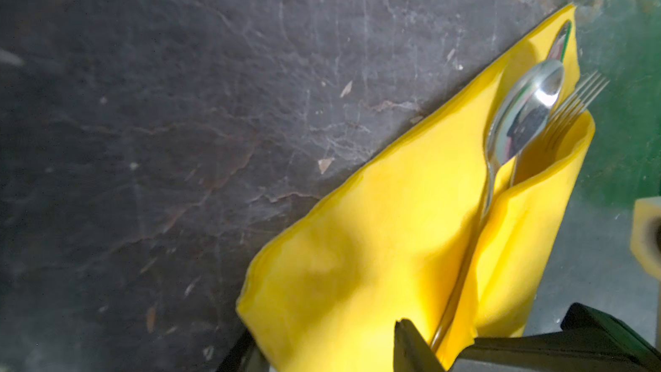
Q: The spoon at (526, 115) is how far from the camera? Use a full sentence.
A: The depth of the spoon at (526, 115) is 12.2 cm.
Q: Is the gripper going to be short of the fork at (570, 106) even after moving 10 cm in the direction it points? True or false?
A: false
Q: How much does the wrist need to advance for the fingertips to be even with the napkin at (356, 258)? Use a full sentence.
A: The axial distance from the jaws to the napkin at (356, 258) is 1.7 cm.
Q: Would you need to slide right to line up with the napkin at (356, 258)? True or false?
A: true
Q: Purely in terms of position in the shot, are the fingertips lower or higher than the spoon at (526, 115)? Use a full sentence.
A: In the shot, the fingertips appear lower than the spoon at (526, 115).
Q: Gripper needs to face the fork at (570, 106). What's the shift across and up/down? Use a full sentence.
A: For a straight-on approach to the fork at (570, 106), shift the end effector 13.2 cm to the right and 5.1 cm up.
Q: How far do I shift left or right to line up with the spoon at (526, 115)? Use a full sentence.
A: Measured left/right from the fingertips, the spoon at (526, 115) sits 8.7 cm to the right.
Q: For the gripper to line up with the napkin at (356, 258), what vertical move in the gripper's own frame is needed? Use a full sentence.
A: The TCP, moving up or down in the tool frame to center on the napkin at (356, 258), needs to go 1.7 cm up.
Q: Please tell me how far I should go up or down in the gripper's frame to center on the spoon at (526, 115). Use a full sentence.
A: In the tool frame, the up-or-down offset from the tool line to the spoon at (526, 115) is 5.5 cm up.
